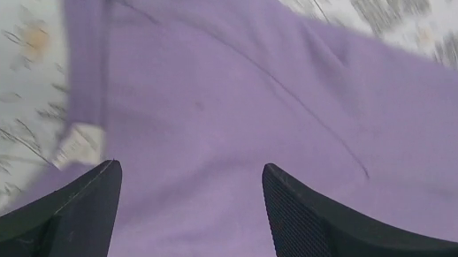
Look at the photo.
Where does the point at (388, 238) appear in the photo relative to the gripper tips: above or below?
Below
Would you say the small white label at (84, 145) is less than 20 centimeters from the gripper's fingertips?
Yes
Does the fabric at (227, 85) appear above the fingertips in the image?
Yes
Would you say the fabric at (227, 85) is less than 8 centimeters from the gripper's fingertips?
No
